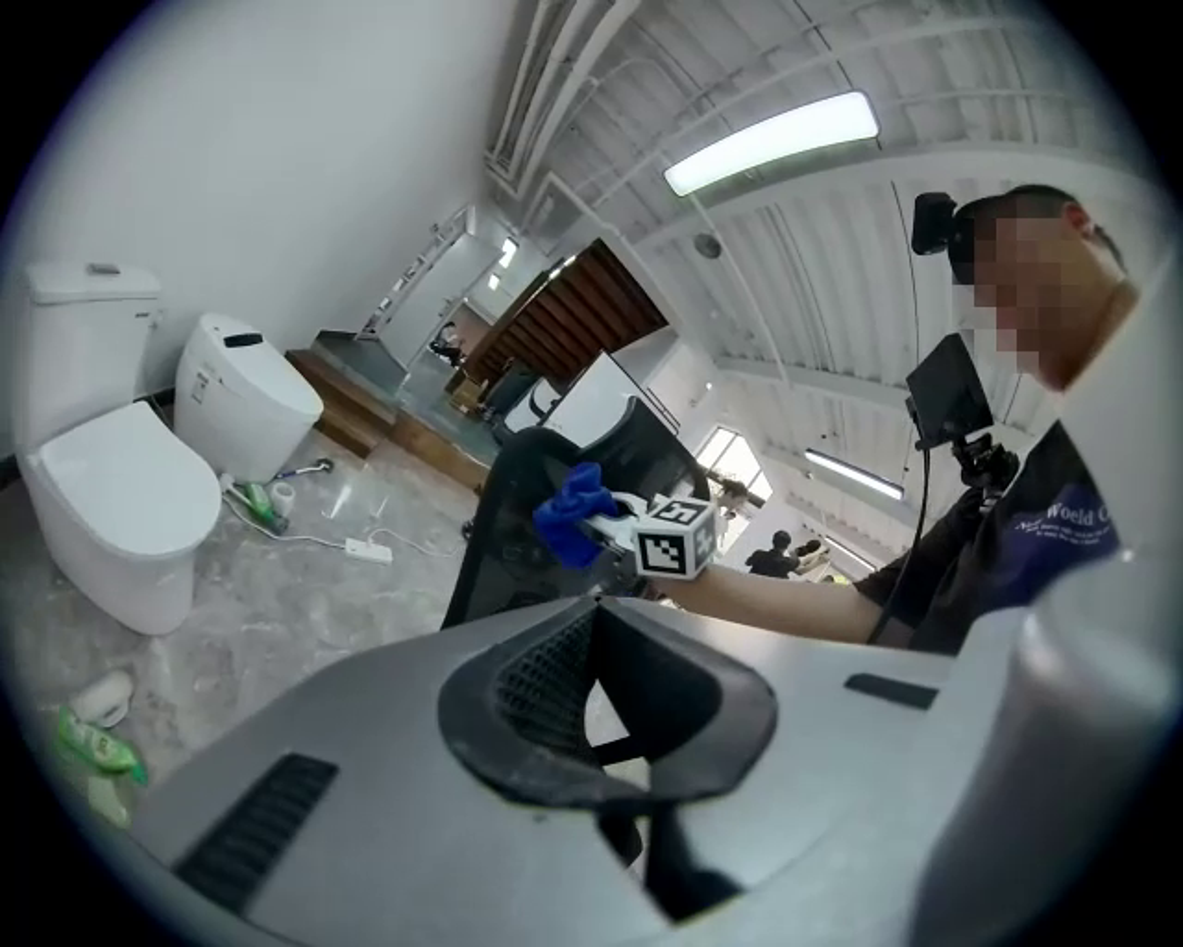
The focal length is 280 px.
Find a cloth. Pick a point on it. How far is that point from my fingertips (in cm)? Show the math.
Where the fingertips would meet: pixel (615, 593), depth ≈ 11.0 cm
Cloth: pixel (572, 509), depth ≈ 37.5 cm
Ahead = object depth - fingertip depth = 37.5 - 11.0 = 26.5 cm
Right of the fingertips ≈ -4.1 cm
Down from the fingertips ≈ 0.8 cm
Distance = √(ahead² + right² + down²) = √(26.5² + (-4.1)² + 0.8²) = 26.8 cm
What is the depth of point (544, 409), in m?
3.373
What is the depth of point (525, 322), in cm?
364.2
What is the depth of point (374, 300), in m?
2.224
